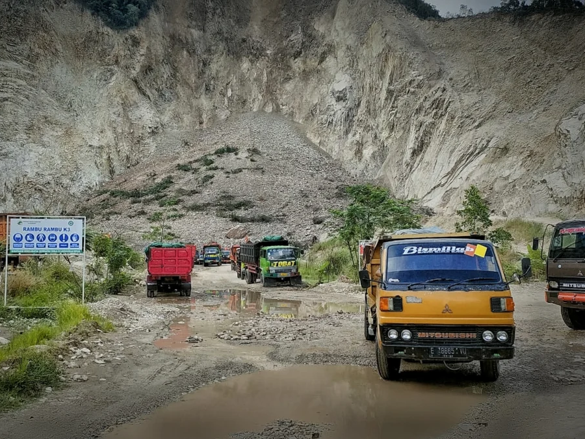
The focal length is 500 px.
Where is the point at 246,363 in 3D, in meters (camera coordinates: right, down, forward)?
(-0.75, 2.33, 8.13)

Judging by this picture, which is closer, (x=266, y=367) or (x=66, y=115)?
(x=266, y=367)

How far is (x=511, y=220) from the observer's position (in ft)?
91.5

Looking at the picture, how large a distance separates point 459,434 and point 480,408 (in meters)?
0.96

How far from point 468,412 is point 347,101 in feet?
203

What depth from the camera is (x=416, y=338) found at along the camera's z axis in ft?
21.1

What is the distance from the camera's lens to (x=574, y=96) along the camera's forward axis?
33.1 m

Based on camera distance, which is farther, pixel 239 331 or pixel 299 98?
pixel 299 98

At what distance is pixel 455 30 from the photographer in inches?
2051

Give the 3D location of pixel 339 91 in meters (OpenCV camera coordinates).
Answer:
(6.03, -16.57, 65.89)

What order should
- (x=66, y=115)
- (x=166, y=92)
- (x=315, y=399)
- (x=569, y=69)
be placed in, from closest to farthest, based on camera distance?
1. (x=315, y=399)
2. (x=569, y=69)
3. (x=66, y=115)
4. (x=166, y=92)

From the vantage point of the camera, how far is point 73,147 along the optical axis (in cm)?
5585

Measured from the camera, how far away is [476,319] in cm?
637

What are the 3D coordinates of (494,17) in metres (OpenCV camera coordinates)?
(19.05, -19.04, 49.12)

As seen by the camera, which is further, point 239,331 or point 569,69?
point 569,69

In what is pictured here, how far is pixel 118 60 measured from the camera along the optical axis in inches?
2557

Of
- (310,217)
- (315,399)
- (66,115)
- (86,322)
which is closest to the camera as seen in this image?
(315,399)

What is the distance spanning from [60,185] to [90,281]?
39001 millimetres

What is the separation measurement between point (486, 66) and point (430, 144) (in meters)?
8.02

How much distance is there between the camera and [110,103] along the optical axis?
6158cm

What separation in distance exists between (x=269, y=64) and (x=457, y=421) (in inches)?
2966

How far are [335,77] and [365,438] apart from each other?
218ft

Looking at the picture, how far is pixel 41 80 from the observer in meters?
57.4
